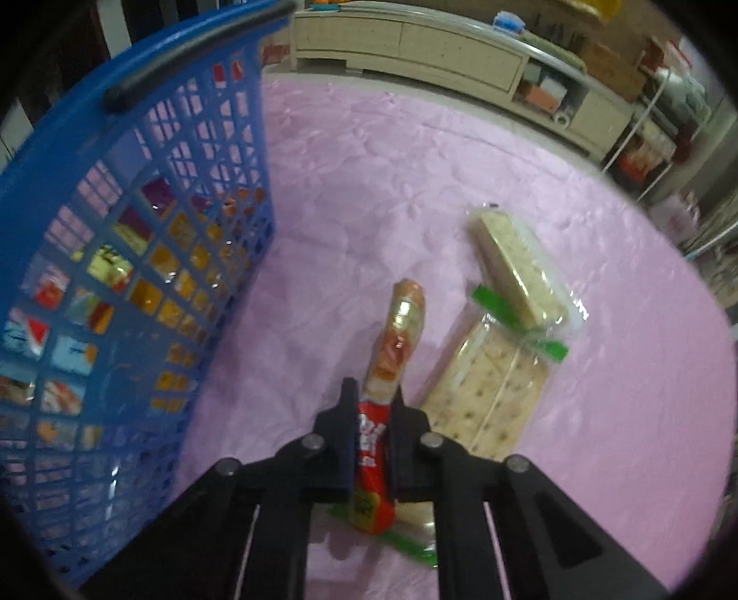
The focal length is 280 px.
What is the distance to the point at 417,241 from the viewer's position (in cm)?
15.7

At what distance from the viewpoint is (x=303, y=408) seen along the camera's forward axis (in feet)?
0.398

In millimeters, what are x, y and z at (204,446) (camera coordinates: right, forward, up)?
(-81, 110, -65)

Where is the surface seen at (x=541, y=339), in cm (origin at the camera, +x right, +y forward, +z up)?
(8.8, 12.5, -1.3)

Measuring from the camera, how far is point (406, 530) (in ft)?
0.319

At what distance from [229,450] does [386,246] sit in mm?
134

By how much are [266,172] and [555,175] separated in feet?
0.799

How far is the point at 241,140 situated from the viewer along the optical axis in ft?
0.269

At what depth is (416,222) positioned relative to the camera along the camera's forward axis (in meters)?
0.162

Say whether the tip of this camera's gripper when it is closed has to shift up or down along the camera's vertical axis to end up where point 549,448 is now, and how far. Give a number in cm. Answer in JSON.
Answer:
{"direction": "down", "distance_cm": 3.7}

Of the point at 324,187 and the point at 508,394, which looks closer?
the point at 508,394

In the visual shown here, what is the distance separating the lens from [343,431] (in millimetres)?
85

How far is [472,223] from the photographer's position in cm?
16.5

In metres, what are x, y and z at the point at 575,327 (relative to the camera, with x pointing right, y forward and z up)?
(0.124, 0.137, -0.008)

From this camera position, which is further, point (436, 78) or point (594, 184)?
point (436, 78)

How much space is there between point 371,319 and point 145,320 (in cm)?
10.0

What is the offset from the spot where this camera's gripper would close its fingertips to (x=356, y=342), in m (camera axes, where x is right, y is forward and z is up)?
(-0.008, 0.005, 0.023)

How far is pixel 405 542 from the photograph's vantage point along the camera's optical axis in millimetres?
95

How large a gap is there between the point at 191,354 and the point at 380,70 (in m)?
1.459

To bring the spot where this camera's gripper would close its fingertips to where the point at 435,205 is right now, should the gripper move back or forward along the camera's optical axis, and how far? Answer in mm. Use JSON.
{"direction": "forward", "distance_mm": 39}

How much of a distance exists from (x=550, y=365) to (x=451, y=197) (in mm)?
121

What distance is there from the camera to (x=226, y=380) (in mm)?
123

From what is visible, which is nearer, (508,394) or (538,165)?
(508,394)

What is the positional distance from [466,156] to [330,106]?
0.432ft

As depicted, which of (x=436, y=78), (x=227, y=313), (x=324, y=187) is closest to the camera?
(x=227, y=313)

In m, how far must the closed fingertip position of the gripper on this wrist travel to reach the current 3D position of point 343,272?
0.062

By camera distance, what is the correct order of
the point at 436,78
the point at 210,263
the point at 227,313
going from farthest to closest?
the point at 436,78
the point at 227,313
the point at 210,263
